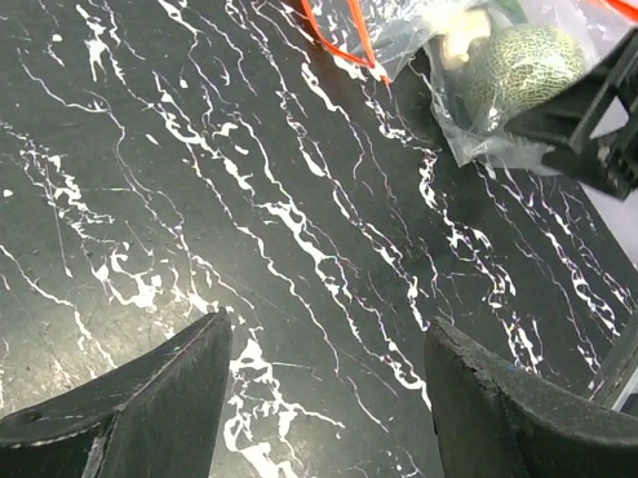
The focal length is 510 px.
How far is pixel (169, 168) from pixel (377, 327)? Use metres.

0.203

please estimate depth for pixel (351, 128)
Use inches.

18.7

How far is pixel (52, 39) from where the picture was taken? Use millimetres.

366

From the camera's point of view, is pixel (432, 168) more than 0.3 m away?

yes

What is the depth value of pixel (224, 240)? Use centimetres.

37.4

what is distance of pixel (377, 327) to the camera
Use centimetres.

41.1

